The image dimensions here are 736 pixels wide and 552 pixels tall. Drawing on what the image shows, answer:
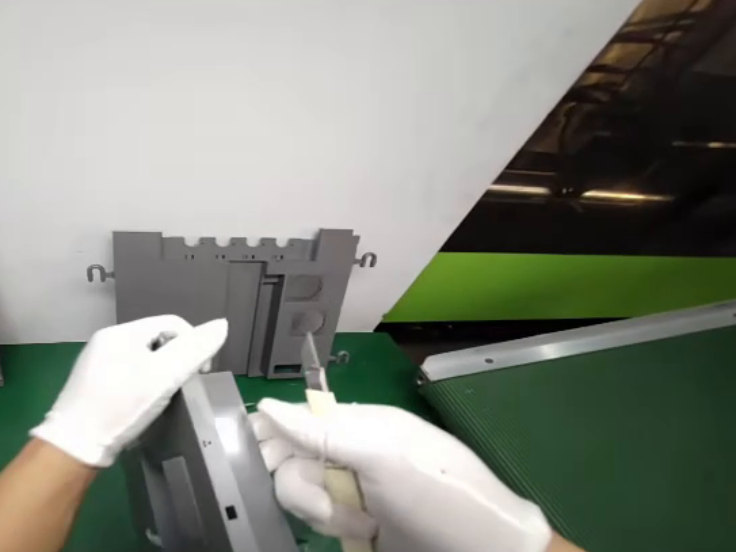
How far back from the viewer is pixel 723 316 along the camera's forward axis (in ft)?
3.421

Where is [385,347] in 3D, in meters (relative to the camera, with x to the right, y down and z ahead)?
(0.039, 0.217, 1.038)

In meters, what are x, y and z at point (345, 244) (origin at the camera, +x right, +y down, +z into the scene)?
(-0.038, -0.067, 0.752)

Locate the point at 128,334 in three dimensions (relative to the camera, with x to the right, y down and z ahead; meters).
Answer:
(-0.143, 0.045, 0.237)

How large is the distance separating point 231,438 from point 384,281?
2.298 ft

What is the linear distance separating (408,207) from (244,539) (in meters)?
0.666

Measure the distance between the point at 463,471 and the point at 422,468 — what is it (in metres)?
0.018

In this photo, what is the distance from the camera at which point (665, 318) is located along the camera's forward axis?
1020 millimetres

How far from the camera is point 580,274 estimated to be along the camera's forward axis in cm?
159.1

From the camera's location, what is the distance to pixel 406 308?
1.457 metres

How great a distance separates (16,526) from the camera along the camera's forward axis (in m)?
0.152

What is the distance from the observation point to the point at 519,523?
0.174 meters

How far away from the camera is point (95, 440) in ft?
0.617

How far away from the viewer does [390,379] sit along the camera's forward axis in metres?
0.890

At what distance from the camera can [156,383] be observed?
0.207m

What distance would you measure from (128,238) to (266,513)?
0.519 metres
